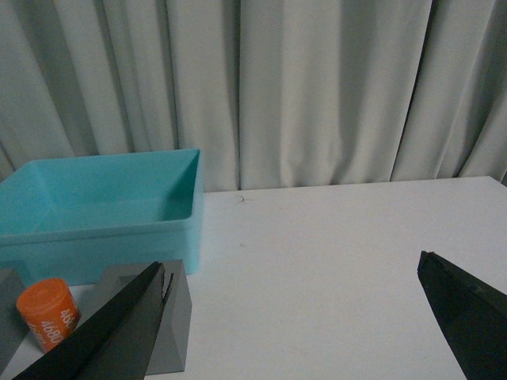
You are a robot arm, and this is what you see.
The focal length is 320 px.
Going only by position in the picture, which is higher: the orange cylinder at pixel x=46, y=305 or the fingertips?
the fingertips
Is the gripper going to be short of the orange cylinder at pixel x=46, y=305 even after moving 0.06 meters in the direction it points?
yep
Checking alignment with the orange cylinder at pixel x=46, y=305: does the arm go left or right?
left
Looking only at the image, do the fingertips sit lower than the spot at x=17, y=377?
nope
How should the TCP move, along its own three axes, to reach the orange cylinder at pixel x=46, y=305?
left 0.218 meters, then down 0.186 meters, then forward 0.141 meters
